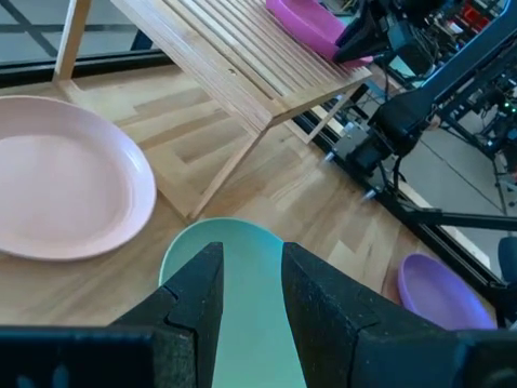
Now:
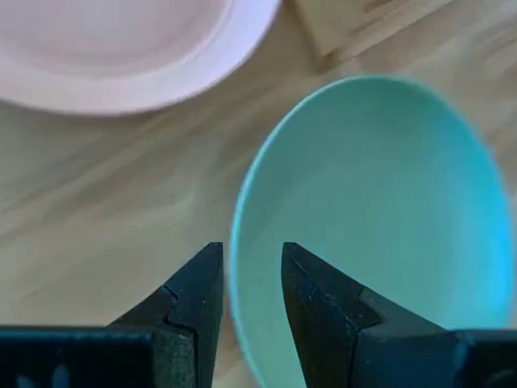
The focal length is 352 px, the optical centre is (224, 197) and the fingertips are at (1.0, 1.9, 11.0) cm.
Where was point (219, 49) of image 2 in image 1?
[131, 222]
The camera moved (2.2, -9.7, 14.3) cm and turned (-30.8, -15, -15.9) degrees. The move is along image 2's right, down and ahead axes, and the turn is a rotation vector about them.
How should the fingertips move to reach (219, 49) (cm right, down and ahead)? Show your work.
Same point in image 1: (131, 222)
Lens distortion: small
With the camera's turn undone = (131, 222) rotated by (30.8, 15, 15.9) degrees = (246, 7)
Parallax in y = 7 − 49 = -42 px
Pixels from centre = 7 − 197 = -190 px
Depth = (focal length × move down − pixels from centre × move ahead) ÷ parallax = (352 × (-9.7) − (-190) × 14.3) ÷ (-42) = (-3414.4 − (-2717)) ÷ (-42) = -697.4 ÷ (-42) = 16.6 cm
Right of the camera = (x − centre x) × depth ÷ focal length = (219 − 224) × 16.6 ÷ 352 = -0.2 cm
Down from the camera = (y − centre y) × depth ÷ focal length = (49 − 197) × 16.6 ÷ 352 = -7.0 cm
Offset = (right, down, depth) − fingertips = (-0.2, -7.0, 16.6) − (1.0, 1.9, 11.0) = (-1.2, -8.9, 5.6) cm
Is that point where the fingertips would close? no
